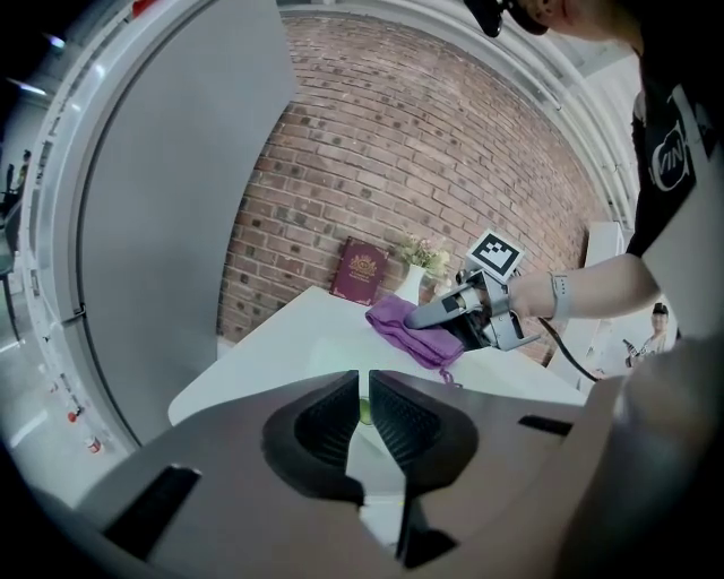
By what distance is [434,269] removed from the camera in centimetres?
57.4

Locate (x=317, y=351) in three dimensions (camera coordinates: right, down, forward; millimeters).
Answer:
(-72, 102, 264)

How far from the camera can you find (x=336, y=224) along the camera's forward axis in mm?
622

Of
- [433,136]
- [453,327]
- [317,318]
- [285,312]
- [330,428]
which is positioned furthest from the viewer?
[433,136]

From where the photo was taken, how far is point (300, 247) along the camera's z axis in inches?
24.64

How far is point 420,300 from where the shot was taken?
2.336 feet

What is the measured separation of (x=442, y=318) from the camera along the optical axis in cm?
21.2

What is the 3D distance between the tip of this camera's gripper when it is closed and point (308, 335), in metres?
0.222

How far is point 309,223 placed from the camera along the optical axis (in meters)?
0.612

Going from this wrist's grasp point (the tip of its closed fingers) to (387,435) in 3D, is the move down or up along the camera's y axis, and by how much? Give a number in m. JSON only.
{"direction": "down", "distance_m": 0.033}

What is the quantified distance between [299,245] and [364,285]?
29.4cm

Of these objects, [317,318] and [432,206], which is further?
[432,206]

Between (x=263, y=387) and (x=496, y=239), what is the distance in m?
0.352

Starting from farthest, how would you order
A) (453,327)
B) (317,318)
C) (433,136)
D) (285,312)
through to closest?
(433,136) → (317,318) → (285,312) → (453,327)

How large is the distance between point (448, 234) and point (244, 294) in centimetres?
89.9

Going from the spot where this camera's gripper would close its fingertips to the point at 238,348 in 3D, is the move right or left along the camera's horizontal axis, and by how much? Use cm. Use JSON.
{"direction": "left", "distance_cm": 17.2}

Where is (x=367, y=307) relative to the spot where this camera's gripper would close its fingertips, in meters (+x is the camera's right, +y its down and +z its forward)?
(0.011, 0.017, 0.523)

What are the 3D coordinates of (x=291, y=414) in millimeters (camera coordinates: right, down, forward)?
(-26, 46, 51)

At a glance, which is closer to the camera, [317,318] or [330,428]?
[330,428]

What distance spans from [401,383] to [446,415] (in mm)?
35

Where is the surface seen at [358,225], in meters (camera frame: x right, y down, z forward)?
(-0.015, -0.240, 0.630)

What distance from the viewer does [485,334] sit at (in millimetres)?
199

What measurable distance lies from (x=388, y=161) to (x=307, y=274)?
1.832 ft

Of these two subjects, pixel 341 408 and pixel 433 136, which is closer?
pixel 341 408

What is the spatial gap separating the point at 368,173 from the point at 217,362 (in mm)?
715

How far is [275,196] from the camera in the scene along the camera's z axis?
576 millimetres

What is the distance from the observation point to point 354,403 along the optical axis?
0.095 metres
